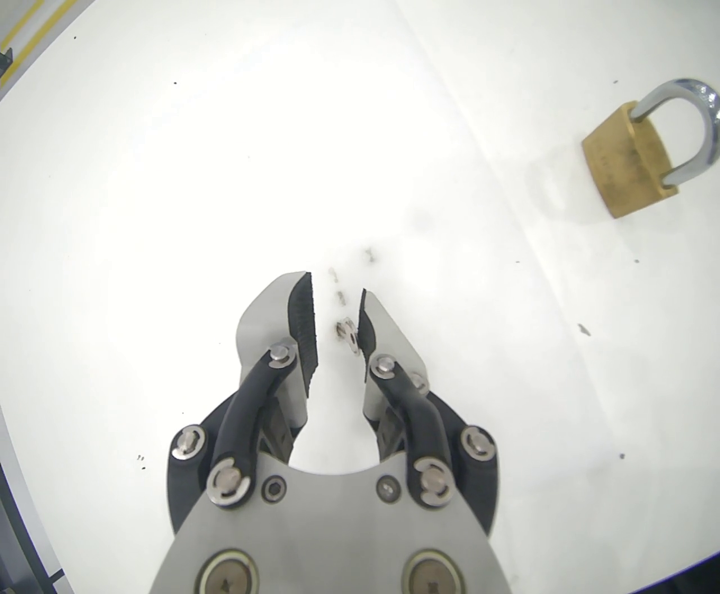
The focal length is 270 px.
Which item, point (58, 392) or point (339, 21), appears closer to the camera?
point (339, 21)

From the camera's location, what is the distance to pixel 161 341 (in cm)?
18.7

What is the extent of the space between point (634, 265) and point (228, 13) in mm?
308

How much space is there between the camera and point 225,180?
6.98 inches

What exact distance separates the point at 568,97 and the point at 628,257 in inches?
3.66

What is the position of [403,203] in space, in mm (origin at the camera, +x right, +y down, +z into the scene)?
(35, -55, 153)

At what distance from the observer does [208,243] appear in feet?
0.589

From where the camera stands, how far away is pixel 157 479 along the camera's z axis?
0.188 meters

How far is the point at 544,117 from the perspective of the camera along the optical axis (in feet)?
0.455

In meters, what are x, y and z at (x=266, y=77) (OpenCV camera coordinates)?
(-0.050, -0.149, 0.172)

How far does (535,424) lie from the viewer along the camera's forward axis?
0.137 meters

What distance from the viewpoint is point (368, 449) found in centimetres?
15.3

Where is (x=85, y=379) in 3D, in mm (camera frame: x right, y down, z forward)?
(-207, 64, 205)

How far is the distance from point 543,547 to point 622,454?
0.067m

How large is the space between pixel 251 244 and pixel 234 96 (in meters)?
0.105

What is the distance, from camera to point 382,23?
0.514 feet

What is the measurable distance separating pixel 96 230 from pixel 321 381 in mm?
213

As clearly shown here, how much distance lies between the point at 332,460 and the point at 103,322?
0.200m

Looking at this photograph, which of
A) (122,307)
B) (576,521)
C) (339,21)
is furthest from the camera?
(122,307)

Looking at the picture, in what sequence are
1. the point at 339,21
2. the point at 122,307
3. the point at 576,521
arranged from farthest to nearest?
the point at 122,307, the point at 339,21, the point at 576,521

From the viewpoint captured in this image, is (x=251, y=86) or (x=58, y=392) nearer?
(x=251, y=86)

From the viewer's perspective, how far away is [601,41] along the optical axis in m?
0.131
